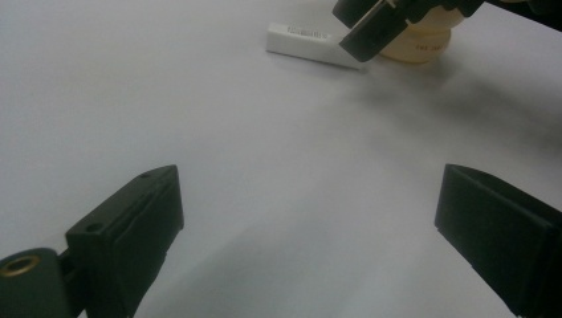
Okay, how far behind the spot at (263, 301) does the cup at pixel (424, 45) sit?
=> about 0.145 m
So which is further, the tube at pixel (301, 43) or the spot at (449, 265)?
=> the tube at pixel (301, 43)
Tell me the distance from the camera to the spot at (460, 89).
=> about 0.275 m
